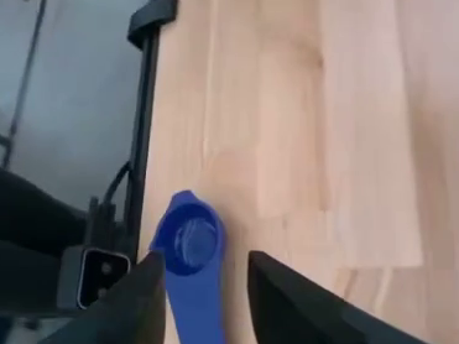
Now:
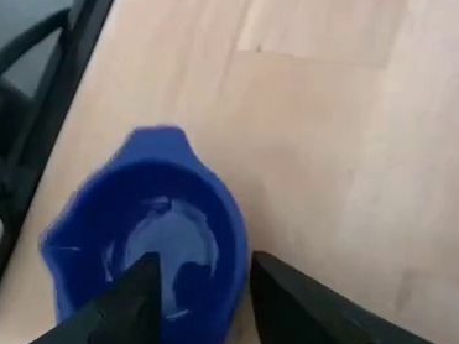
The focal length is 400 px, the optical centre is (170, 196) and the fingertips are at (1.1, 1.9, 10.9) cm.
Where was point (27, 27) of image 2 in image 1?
[114, 176]
